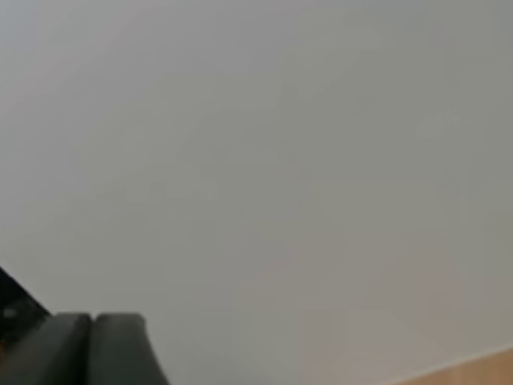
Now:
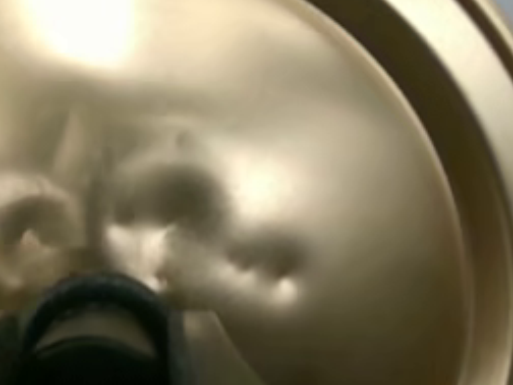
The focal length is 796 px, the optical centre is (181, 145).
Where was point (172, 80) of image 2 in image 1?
out of view
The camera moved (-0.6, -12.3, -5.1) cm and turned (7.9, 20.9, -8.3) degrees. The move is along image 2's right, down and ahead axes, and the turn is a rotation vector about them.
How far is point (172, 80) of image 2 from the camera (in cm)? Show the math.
Match in image 1: out of view, so can't triangulate
Estimated depth ≈ 16.1 cm
